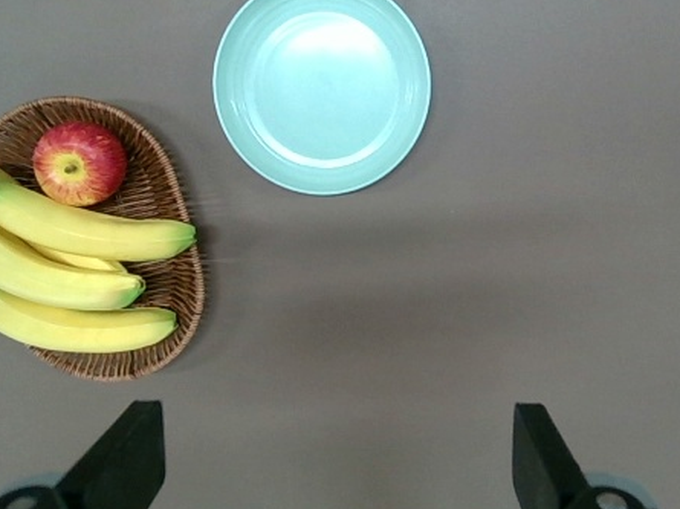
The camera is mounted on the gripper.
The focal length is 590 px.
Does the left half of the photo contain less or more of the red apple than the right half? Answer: more
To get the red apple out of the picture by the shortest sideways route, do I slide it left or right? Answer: left
